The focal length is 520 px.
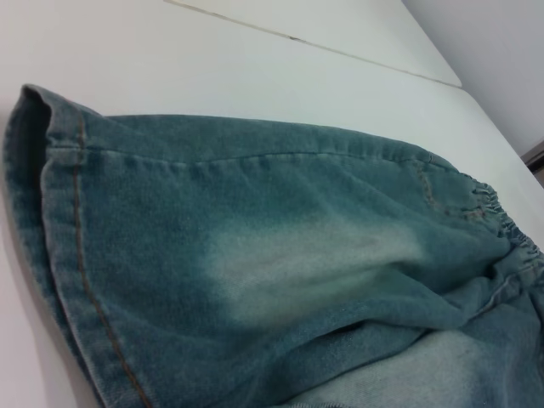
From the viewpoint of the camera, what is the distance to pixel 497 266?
1.541 ft

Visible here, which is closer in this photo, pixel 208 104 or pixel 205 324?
pixel 205 324

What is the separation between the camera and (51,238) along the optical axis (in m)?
0.23

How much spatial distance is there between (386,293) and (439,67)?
62.8cm

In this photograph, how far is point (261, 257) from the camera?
31.1 cm

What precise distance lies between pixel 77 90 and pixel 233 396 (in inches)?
7.57

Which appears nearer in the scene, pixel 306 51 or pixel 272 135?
pixel 272 135

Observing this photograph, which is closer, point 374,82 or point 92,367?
point 92,367

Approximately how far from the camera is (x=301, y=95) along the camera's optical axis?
18.95 inches

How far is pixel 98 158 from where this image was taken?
10.46 inches

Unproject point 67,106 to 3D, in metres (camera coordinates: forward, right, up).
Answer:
(0.252, -0.096, 0.049)

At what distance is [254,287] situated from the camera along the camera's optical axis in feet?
0.96

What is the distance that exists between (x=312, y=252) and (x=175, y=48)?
187mm

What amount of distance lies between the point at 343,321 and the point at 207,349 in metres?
0.09

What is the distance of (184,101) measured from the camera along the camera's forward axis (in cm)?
36.1

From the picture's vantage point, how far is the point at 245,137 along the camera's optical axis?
36.6cm

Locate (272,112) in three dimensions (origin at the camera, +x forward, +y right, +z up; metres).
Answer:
(0.429, 0.005, 0.079)

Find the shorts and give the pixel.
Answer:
(280, 256)
